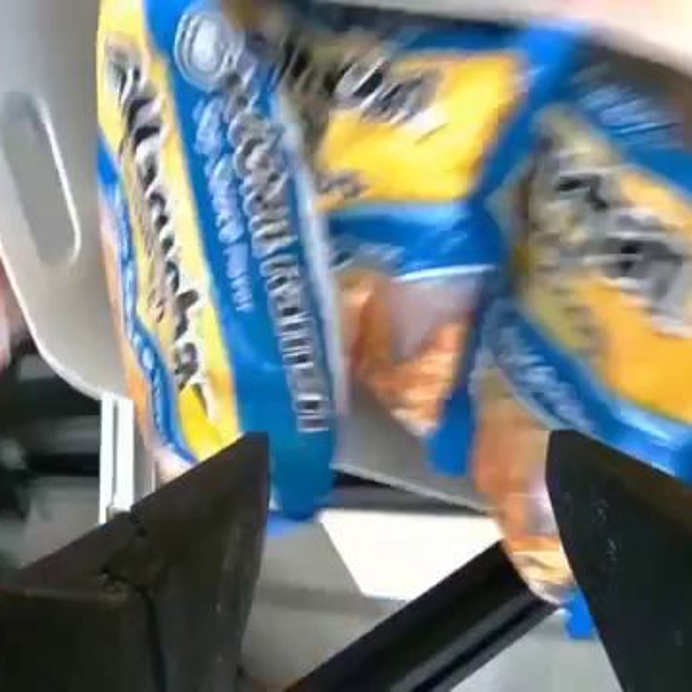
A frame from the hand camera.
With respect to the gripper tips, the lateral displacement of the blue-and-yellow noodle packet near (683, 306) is 1.8 inches to the right.
